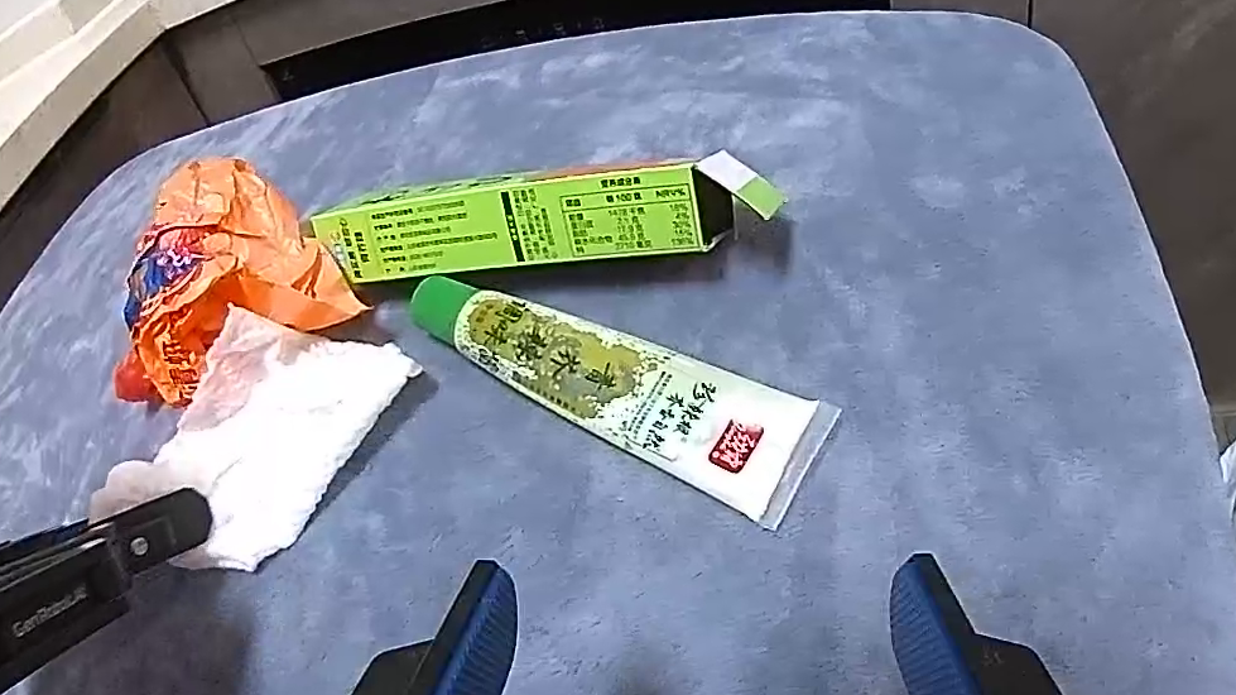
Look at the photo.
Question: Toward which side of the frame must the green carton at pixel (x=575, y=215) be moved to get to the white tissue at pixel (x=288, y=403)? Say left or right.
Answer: Left.

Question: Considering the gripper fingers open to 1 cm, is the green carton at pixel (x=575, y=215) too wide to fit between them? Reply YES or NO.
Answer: YES.

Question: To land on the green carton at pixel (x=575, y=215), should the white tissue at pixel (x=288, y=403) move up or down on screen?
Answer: Up.

